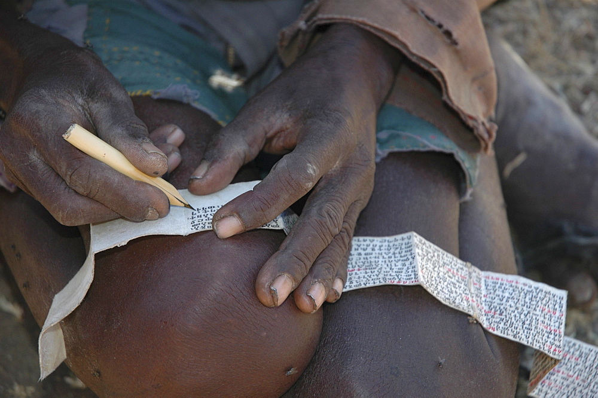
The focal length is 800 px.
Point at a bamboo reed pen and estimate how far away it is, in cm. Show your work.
Pixel: (118, 162)
Edge pixels: (67, 131), (194, 208)
Span in pixels = sqrt((194 - 67)^2 + (208 - 131)^2) = 149 px
Actual span ≈ 9.2 cm
Distance = focal length * actual span / span in pixels = 800 * 9.2 / 149 = 49.4 cm
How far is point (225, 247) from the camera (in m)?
0.524
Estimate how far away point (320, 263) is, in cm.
52.9
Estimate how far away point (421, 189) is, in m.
0.648
